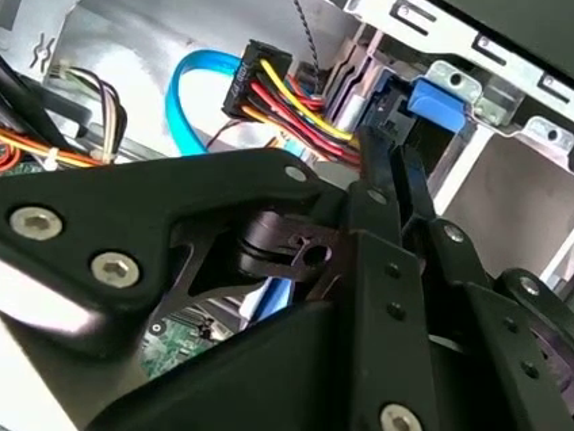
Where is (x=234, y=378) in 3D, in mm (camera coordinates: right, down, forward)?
(-7, 21, 70)

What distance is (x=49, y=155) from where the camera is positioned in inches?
8.67

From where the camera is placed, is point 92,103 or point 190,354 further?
point 190,354

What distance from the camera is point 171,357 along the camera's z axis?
1.172ft

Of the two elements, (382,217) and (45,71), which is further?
(45,71)

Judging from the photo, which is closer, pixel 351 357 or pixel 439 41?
pixel 351 357

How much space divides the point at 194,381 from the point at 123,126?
215mm

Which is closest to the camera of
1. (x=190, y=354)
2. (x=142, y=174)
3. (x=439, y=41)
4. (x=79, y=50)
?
(x=142, y=174)

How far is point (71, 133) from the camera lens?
0.312 meters

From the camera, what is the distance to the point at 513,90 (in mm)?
149

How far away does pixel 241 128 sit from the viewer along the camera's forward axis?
31.8 centimetres

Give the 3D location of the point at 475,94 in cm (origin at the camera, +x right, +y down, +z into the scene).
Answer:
(5.5, -3.5, 15.0)

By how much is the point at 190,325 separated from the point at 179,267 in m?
0.254

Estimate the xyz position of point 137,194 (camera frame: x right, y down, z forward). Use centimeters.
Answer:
(-2.3, -0.3, 8.8)

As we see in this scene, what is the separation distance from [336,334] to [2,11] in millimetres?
230

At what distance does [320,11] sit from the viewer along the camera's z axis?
0.949 feet

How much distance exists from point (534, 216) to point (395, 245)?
139 millimetres

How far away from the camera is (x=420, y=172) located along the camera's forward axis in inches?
5.69

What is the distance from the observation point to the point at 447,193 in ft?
0.549

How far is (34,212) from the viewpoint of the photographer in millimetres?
76

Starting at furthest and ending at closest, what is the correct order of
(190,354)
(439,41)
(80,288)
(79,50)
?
(190,354)
(79,50)
(439,41)
(80,288)
